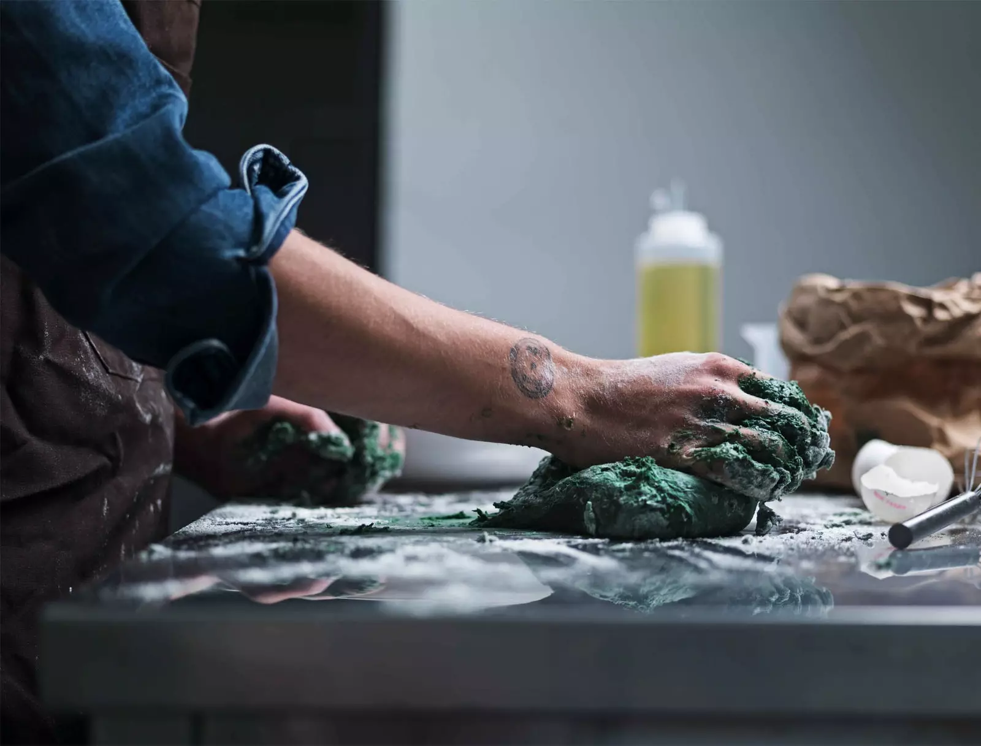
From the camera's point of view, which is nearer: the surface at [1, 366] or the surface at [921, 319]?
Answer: surface at [1, 366]
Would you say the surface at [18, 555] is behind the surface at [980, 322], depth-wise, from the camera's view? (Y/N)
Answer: N.
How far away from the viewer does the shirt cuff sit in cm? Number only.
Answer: 79.2
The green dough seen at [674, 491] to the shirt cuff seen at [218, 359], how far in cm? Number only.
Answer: 28.9
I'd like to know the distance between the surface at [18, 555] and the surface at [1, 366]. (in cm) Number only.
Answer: 12.4
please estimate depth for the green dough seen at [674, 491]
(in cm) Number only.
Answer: 85.8
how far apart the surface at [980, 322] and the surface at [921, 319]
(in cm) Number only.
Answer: 5.0
